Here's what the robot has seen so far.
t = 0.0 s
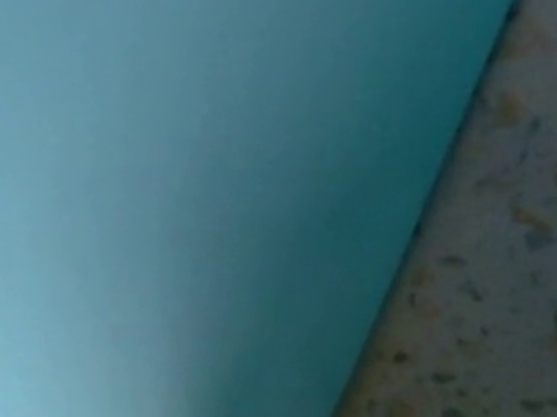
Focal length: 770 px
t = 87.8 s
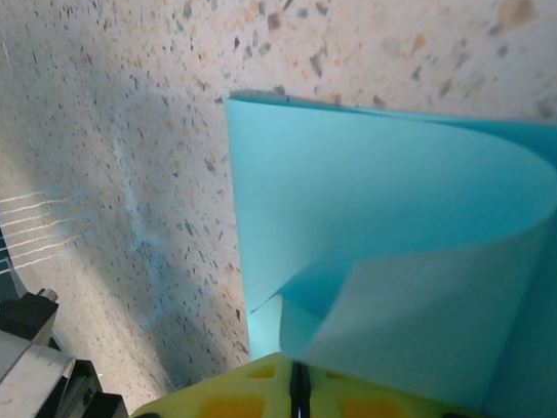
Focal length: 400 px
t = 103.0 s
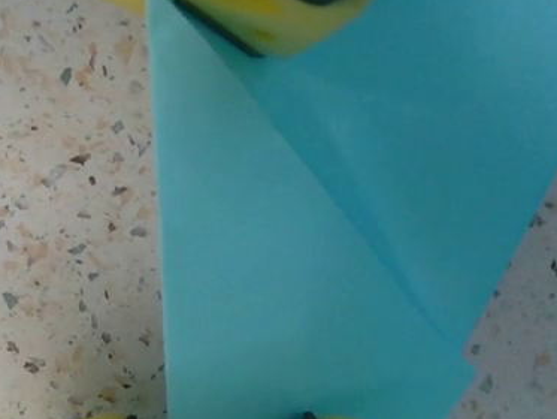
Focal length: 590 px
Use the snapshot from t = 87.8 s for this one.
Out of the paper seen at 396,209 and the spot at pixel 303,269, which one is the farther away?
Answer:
spot at pixel 303,269
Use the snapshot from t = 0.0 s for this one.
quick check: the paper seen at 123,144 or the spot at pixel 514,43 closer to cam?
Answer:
spot at pixel 514,43
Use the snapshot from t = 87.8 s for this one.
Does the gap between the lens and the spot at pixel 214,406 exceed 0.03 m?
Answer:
Yes.
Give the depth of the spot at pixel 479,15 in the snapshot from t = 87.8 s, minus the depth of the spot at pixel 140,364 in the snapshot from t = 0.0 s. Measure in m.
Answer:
-0.052
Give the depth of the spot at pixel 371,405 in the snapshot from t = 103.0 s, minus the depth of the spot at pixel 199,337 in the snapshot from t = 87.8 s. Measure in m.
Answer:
-0.026
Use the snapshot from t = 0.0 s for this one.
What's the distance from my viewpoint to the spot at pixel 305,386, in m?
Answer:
0.089
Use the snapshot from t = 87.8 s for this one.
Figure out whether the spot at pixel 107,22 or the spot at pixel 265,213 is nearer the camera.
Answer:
spot at pixel 265,213
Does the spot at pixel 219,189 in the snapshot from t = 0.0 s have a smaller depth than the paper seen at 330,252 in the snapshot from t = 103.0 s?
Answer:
Yes.
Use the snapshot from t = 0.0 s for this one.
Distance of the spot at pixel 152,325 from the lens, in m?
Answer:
0.096
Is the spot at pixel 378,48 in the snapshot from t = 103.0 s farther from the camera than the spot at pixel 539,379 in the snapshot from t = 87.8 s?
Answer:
Yes.
